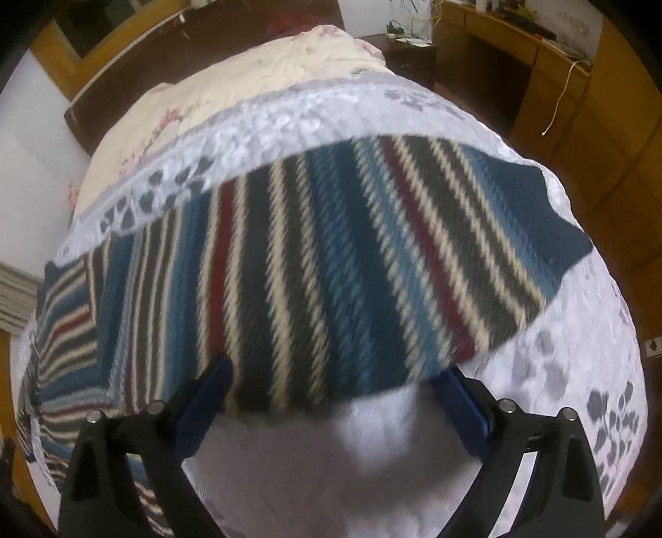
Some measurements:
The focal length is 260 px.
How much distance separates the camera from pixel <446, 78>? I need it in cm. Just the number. 116.6
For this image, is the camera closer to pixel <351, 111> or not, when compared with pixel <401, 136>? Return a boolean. false
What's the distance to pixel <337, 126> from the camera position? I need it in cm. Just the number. 16.4
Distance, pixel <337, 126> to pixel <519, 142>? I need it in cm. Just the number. 150.5
